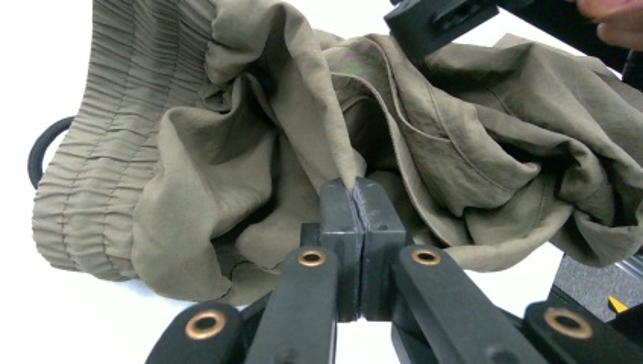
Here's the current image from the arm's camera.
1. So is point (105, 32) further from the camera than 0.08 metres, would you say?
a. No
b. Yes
b
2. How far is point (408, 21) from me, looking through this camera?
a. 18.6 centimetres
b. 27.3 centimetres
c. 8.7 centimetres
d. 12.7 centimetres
d
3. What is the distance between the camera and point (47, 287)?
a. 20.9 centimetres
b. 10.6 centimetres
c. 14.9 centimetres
c
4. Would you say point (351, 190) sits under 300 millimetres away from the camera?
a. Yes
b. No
a
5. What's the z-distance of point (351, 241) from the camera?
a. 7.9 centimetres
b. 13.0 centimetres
a
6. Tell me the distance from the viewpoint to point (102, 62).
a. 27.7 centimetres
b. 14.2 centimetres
b
